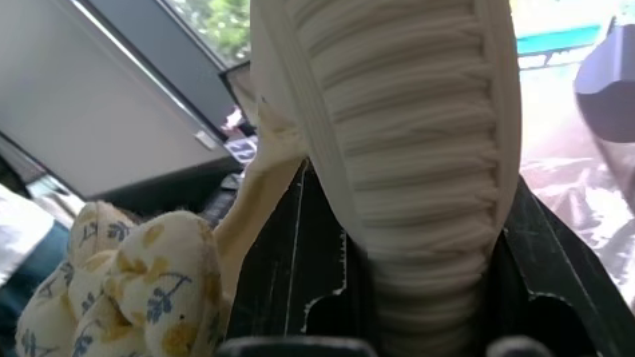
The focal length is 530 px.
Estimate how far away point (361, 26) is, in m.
0.06
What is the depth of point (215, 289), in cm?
8.8
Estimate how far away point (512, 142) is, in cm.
6.2
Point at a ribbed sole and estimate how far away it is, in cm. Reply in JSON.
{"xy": [381, 8], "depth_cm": 5.9}
